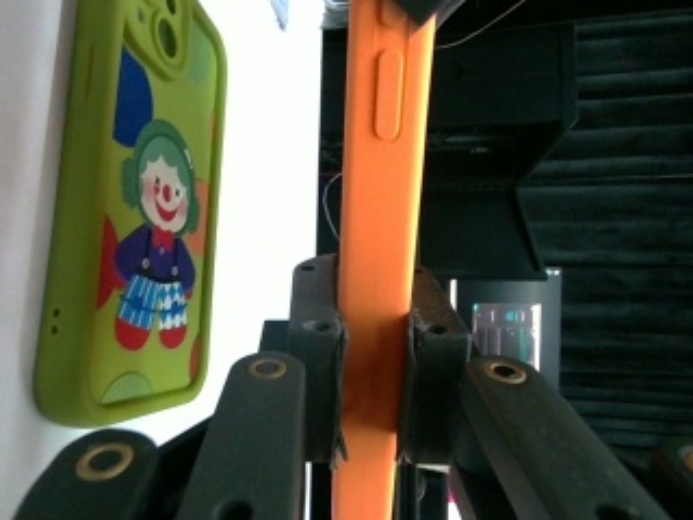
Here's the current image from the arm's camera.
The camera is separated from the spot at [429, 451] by 8cm.
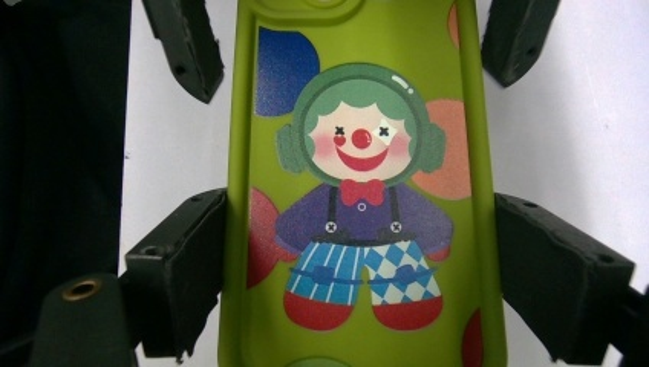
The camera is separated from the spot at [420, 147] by 9cm.
